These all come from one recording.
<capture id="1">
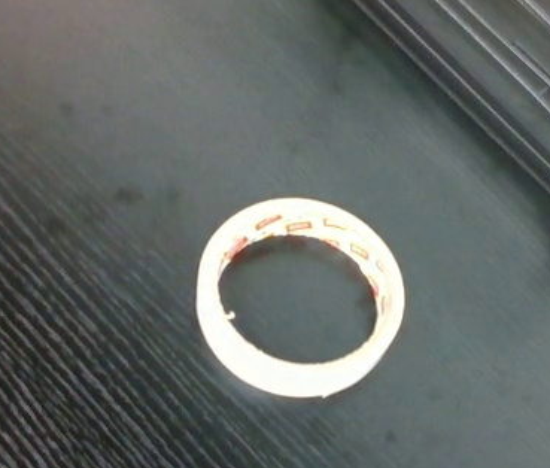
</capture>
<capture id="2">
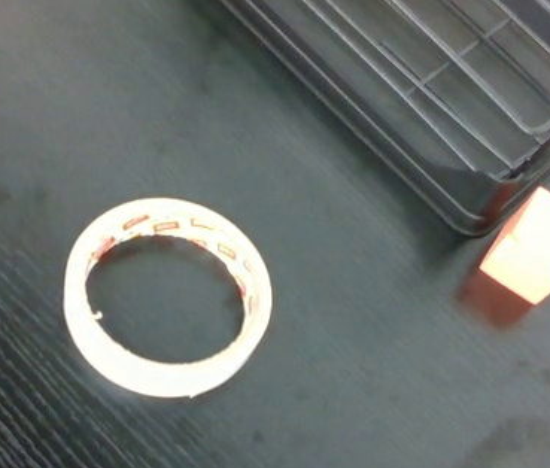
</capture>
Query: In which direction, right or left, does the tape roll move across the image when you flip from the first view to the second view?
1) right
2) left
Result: 2)
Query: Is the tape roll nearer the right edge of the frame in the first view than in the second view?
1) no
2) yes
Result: 2)
